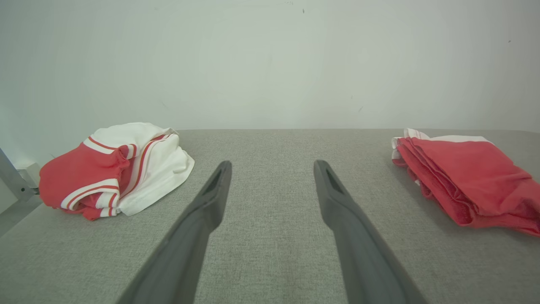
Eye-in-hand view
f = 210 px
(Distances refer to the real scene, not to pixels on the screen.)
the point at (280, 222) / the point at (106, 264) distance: 18.2 cm
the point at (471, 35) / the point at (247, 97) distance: 62.7 cm
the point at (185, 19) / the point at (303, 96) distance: 36.4 cm
